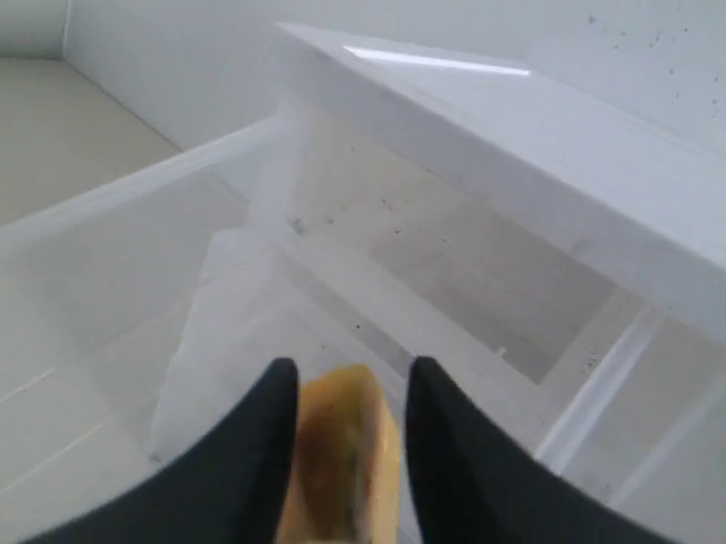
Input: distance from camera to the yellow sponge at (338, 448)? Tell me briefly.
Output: 10.9 cm, roughly.
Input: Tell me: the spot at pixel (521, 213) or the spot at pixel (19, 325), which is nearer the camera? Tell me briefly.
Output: The closer one is the spot at pixel (521, 213).
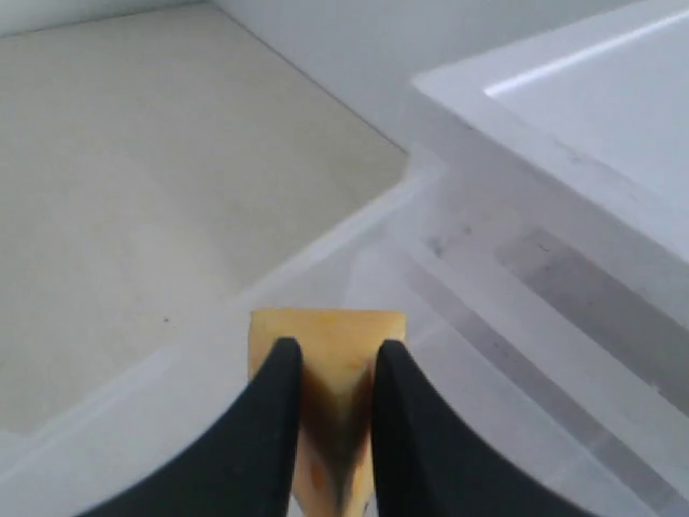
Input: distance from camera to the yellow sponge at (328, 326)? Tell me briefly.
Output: 11.5 cm, roughly.
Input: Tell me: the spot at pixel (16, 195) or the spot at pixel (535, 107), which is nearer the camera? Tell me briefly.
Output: The closer one is the spot at pixel (535, 107).
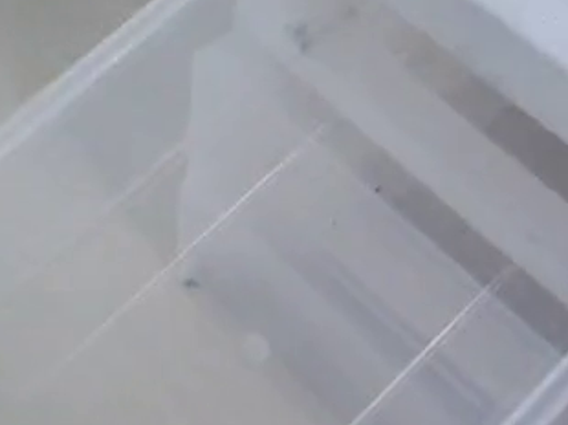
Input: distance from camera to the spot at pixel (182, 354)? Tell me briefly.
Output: 38.5 cm, roughly.
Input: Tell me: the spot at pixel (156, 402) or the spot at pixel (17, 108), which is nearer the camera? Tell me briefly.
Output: The closer one is the spot at pixel (156, 402).
